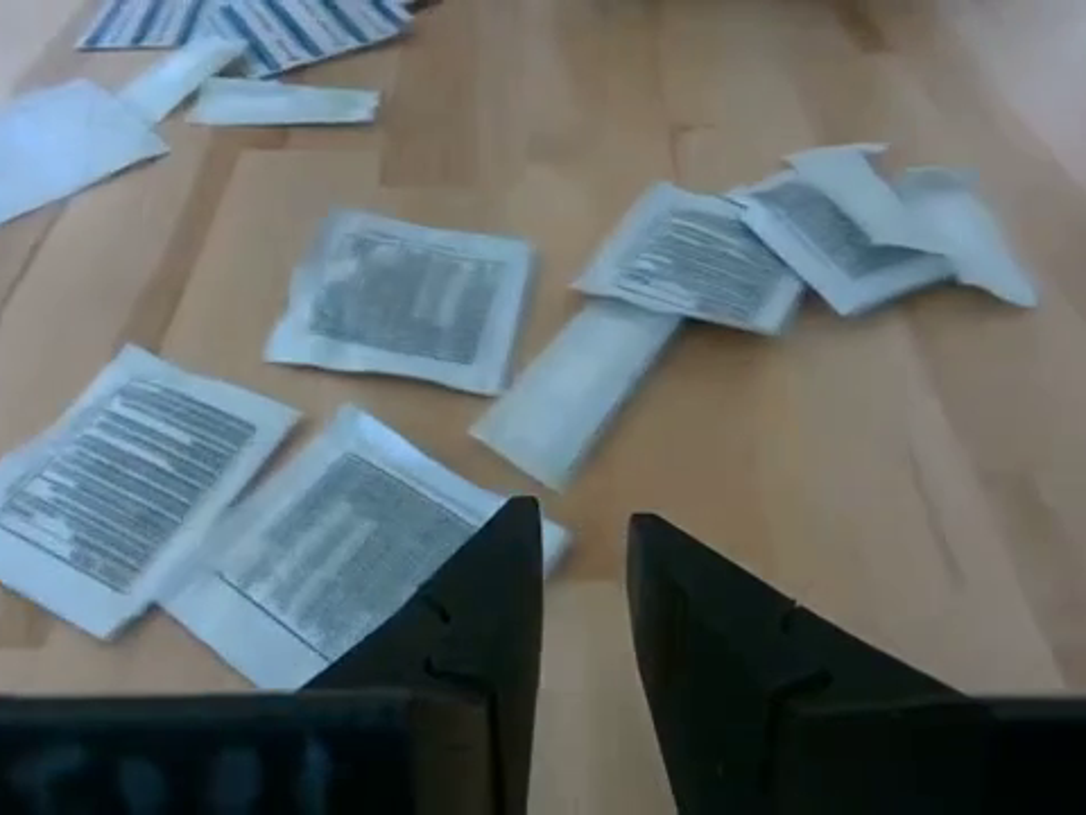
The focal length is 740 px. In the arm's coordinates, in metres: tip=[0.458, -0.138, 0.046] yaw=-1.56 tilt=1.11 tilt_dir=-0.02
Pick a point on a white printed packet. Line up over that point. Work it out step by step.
White printed packet: pixel (80, 524)
Going straight down, the gripper lands at: (568, 624)
Gap right in the image ≈ -0.093 m
Gap up in the image ≈ 0.020 m
Image right, in the arm's axes = (cos(yaw), sin(yaw)) = (cos(-1.56), sin(-1.56)) = (0.011, -1.000)
Image up, in the arm's axes = (-sin(yaw), cos(yaw)) = (1.000, 0.011)
Move = gap right × image right + gap up × image up = -0.093 × (0.011, -1.000) + 0.020 × (1.000, 0.011) = (0.019, 0.093) m
Target = tip + move = (0.458, -0.138) + (0.019, 0.093) = (0.477, -0.045) m
Length of the move = √(0.019² + 0.093²) = 0.095 m
Lined up before the move (within 0.02 m)? 0.095 ≥ 0.02, so no
